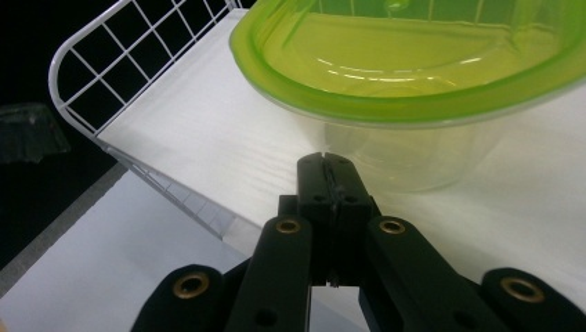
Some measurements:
### Is distance camera to the point at (x=79, y=260) smaller than 20 centimetres? (yes/no)
No

### Camera distance of the point at (x=527, y=202) (centimetres)? Digits only.
28.8

### Less than 20 centimetres between the lens and the point at (x=550, y=195)? (yes/no)
No

### please estimate depth for the point at (x=260, y=129)
Give it in centimetres. Digits only.
16.6

### Okay, the point at (x=499, y=165) versus the point at (x=206, y=125): which one's closer to the camera?
point at (x=206, y=125)

### Please tell me the depth of the point at (x=209, y=57) as seen from the camera. Give it in centimetres. Digits only.
22.3

